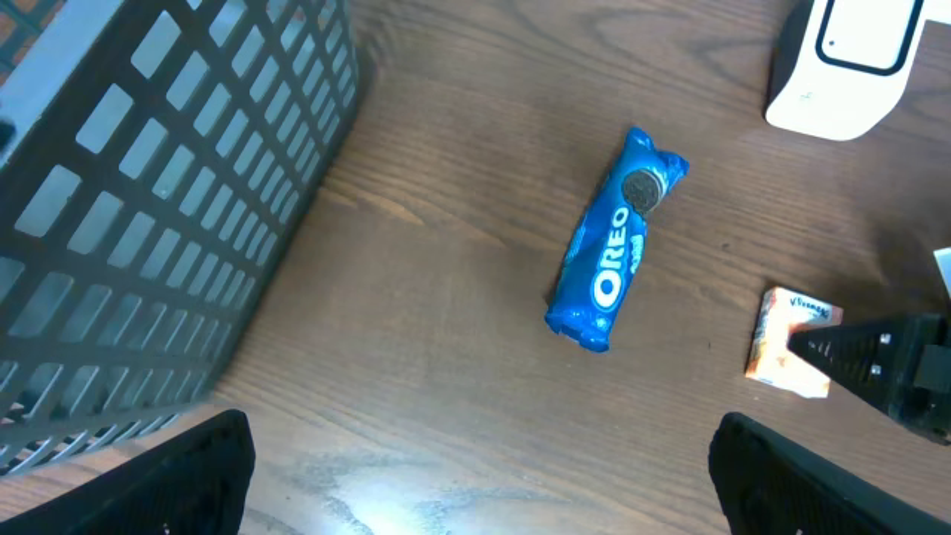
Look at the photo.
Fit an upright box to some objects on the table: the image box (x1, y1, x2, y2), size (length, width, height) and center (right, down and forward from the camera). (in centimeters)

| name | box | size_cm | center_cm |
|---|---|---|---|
| blue Oreo cookie package | [545, 128, 689, 352] | [18.9, 5.8, 3.6] | [11.5, -2.5, 40.1] |

